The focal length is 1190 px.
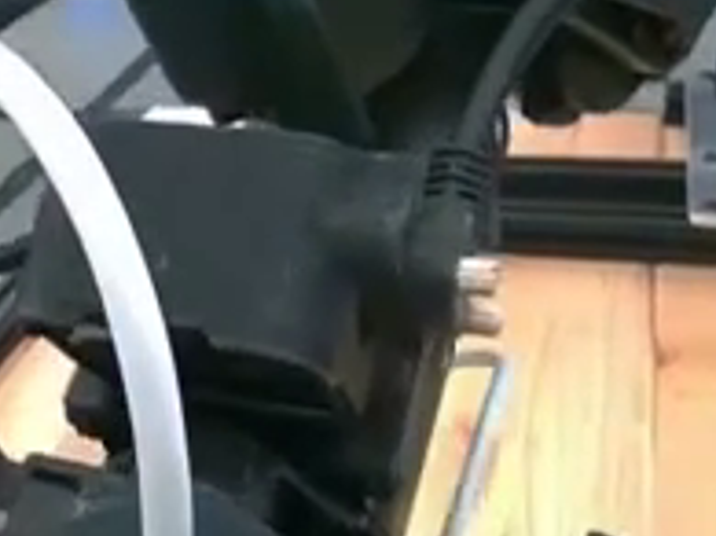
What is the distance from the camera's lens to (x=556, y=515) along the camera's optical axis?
433mm

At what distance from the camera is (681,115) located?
0.690 metres

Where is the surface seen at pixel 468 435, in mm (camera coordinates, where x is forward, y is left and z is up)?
(473, -39, -64)

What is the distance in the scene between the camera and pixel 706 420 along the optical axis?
481 millimetres

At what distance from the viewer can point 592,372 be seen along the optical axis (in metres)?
0.509

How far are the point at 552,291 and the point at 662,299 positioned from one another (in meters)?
0.044

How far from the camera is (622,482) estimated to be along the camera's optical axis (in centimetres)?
44.8

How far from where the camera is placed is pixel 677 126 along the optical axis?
0.691 meters

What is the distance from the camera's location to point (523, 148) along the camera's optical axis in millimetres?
682

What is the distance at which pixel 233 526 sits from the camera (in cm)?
9.2

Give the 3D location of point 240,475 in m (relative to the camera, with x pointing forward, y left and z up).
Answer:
(0.180, 0.018, -0.031)

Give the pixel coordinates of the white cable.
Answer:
(130, 299)
